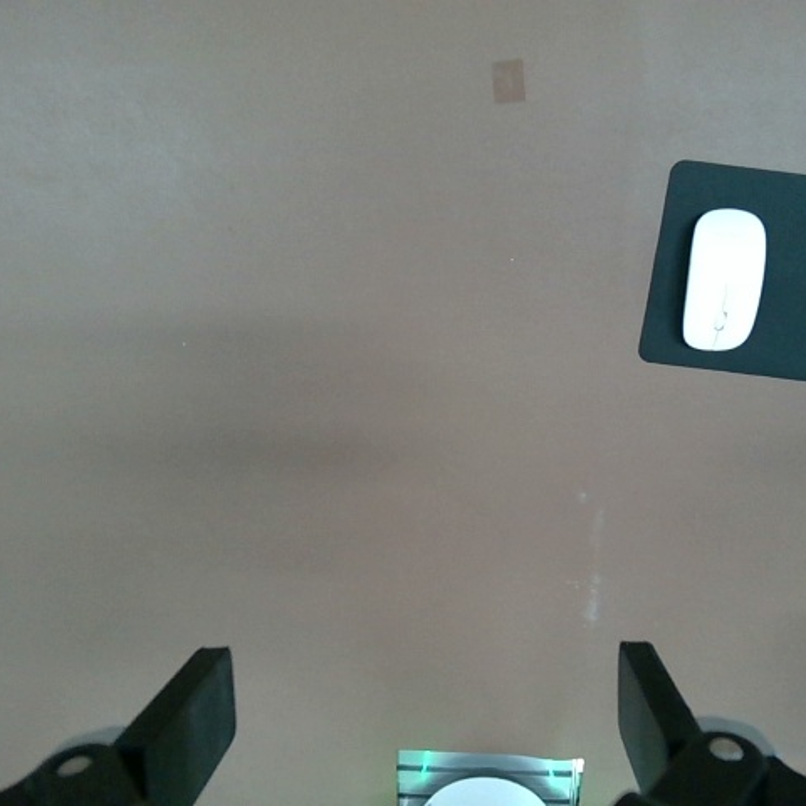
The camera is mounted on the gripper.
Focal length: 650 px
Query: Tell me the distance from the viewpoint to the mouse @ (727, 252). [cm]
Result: 50.6 centimeters
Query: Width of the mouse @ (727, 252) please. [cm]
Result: 5.6 centimeters
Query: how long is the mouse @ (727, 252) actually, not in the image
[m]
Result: 0.111 meters
